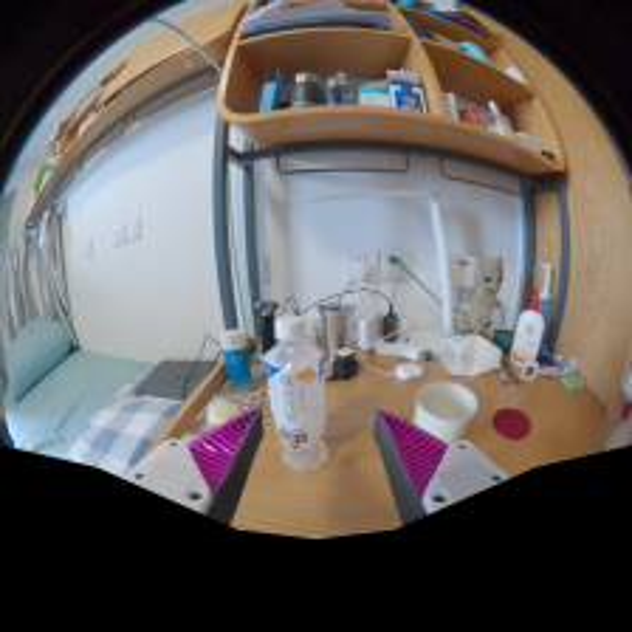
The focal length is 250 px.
Is point 139,371 more than 0.6 m from where the picture was taken? Yes
The red round lid @ 512,424 or point 187,283, farther from camera? point 187,283
When you look at this photo, can you tell me which of the two, point 376,517 or the wooden desk @ 339,486, is positioned farther away from the camera that took it? wooden desk @ 339,486
What is the Euclidean distance between the red round lid @ 512,424 and the wooden desk @ 339,486 (meters)? Just the number. 0.327
